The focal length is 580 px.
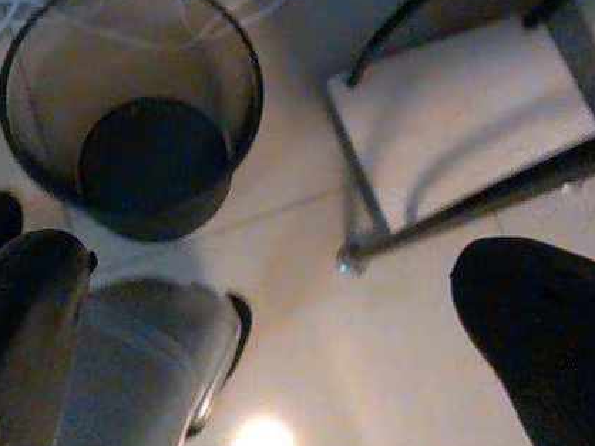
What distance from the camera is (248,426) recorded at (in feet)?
2.33

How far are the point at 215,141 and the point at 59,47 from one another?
235 mm

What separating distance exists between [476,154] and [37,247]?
2.342 feet

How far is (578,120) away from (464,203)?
36.9cm

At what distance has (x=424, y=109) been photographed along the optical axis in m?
0.75

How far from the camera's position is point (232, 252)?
74.2 centimetres

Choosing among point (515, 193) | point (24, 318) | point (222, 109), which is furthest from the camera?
point (222, 109)

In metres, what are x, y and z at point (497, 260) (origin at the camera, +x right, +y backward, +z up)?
(0.031, -0.096, -0.006)

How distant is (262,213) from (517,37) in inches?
16.01

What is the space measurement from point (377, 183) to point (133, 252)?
321 mm

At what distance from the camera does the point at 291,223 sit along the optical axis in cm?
75.8

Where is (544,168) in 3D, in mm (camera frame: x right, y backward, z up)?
(163, -402, 36)

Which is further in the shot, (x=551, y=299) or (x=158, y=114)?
(x=158, y=114)

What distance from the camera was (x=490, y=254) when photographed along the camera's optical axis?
98 millimetres

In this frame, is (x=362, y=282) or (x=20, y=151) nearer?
(x=20, y=151)

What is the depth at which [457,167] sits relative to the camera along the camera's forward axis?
73.8 centimetres

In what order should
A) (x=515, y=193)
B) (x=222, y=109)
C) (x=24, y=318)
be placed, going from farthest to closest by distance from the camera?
(x=222, y=109) > (x=515, y=193) > (x=24, y=318)

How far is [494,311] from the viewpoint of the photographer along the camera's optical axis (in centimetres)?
9.4

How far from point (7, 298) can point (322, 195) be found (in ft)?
2.31

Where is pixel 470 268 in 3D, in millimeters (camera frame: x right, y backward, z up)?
(30, -103, -8)

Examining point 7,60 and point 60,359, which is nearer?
point 60,359

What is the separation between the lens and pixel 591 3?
76.3cm

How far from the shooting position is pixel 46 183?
52.7cm
